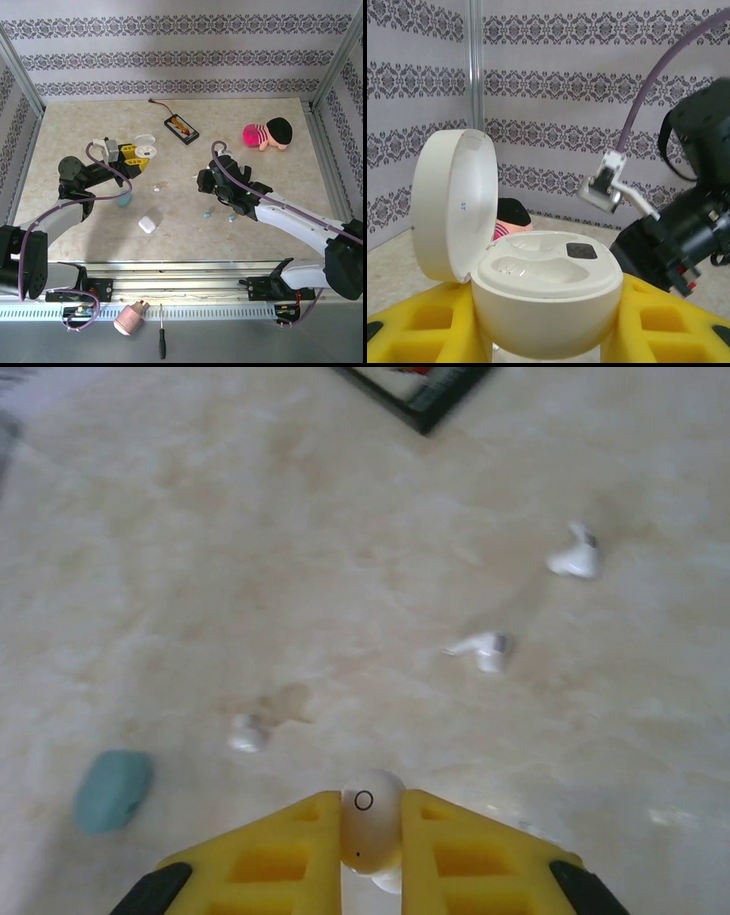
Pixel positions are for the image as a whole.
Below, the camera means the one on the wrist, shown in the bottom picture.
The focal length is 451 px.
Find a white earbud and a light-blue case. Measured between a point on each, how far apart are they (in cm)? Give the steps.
White earbud: at (368, 829), depth ≈ 8.8 cm
Light-blue case: at (112, 790), depth ≈ 30.0 cm
Difference across the image ≈ 18.2 cm
Depth difference = 30.0 - 8.8 = 21.2 cm
Straight-line distance = sqrt(difference across the image^2 + depth difference^2) = sqrt(18.2^2 + 21.2^2) = 27.9 cm
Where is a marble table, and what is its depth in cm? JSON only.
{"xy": [172, 539], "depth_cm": 39.3}
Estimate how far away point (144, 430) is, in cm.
47.3
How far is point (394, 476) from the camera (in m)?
0.300
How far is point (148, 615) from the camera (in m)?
0.378
